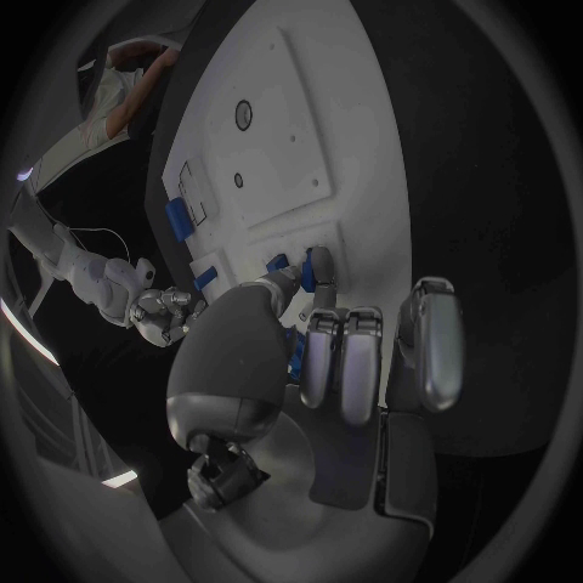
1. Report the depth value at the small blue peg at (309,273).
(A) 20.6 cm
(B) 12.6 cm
B
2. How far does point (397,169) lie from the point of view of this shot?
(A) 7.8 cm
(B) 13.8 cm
A
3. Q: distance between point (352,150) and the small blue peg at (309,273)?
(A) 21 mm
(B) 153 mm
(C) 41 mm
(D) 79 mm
D
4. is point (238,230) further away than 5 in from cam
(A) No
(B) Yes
B
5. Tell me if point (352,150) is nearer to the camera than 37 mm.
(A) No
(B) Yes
A
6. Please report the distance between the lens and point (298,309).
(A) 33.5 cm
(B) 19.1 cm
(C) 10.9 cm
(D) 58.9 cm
B
